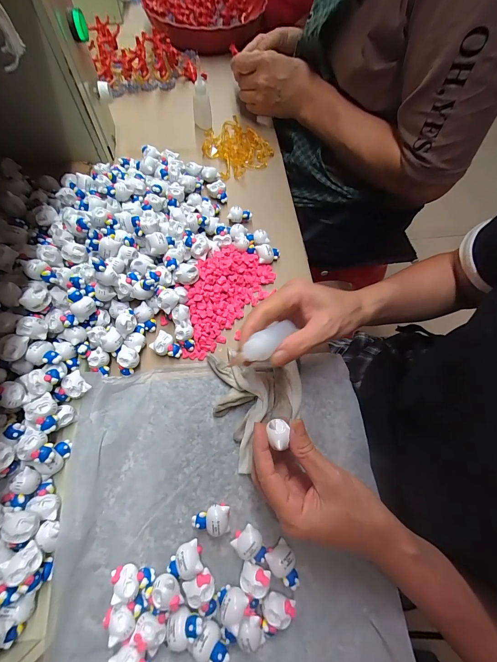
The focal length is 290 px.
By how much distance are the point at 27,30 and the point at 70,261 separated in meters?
0.24

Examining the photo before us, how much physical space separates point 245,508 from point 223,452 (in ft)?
0.18

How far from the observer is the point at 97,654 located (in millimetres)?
233

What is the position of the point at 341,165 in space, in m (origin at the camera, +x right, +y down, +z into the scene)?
(0.150, -0.267, 0.469)

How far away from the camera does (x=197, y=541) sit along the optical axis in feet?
0.88

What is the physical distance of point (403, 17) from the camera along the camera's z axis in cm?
32.0

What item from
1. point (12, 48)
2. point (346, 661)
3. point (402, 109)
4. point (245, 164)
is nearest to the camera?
point (12, 48)

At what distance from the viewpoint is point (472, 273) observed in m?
0.32

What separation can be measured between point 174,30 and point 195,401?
26.34 inches

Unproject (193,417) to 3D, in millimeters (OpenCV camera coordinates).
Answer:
(-61, 96, 313)

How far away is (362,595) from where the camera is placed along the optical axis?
0.841 ft

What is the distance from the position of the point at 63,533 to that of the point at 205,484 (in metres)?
0.13

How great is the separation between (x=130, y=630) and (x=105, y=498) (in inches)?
4.07

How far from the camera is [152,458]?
294 mm

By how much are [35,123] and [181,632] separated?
0.59 metres

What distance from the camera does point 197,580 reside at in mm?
245

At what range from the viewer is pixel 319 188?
1.657ft

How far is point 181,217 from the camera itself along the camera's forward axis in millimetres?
381

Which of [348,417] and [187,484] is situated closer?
[187,484]

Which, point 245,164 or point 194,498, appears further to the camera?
point 245,164

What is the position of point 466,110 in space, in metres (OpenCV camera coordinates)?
(0.239, -0.241, 0.322)

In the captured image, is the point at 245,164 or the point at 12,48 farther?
the point at 245,164

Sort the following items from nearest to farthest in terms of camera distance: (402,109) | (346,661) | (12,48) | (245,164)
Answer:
1. (12,48)
2. (346,661)
3. (402,109)
4. (245,164)
